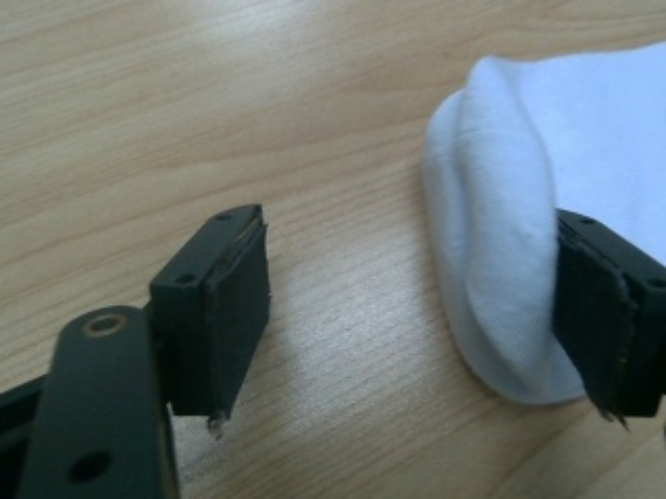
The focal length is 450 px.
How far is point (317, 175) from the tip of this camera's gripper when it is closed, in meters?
0.038

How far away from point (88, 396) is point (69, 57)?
12.5 cm

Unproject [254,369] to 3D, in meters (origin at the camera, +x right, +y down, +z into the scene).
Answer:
(-0.018, 0.027, 0.105)

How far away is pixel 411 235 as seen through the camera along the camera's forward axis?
116mm

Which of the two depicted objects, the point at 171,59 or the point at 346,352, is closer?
the point at 346,352

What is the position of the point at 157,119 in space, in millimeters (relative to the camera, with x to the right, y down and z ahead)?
(-50, -37, 133)

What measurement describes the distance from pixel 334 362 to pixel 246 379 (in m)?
0.020

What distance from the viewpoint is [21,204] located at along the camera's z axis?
12.3cm

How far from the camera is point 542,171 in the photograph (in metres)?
0.085

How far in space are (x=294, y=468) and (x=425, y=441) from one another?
0.029 m

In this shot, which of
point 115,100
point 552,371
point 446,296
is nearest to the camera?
point 552,371

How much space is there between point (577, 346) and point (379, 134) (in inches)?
3.13

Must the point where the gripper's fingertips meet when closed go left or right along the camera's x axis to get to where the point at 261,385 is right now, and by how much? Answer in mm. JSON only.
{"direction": "left", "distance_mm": 36}

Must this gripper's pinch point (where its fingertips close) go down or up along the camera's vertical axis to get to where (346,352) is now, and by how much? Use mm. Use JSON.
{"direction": "down", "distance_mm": 18}

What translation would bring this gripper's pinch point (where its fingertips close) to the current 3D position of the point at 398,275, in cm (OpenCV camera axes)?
(-0.3, 0.0, 0.1)

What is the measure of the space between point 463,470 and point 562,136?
0.285ft

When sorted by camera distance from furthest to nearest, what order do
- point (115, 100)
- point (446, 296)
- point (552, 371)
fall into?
point (115, 100) > point (446, 296) > point (552, 371)

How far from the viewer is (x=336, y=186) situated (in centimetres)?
12.3

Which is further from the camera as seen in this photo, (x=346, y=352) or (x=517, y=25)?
(x=517, y=25)

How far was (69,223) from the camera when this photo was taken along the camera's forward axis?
4.74 inches

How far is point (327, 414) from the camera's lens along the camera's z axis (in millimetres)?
100

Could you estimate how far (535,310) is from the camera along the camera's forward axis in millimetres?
75

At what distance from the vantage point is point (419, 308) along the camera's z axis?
4.28 inches

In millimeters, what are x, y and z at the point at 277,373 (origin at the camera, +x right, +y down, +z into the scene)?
(-12, 28, 104)

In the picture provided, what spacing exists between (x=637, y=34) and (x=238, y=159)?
13.6 centimetres

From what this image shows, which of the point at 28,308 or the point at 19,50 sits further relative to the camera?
the point at 19,50

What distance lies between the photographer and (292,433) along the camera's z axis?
0.099 m
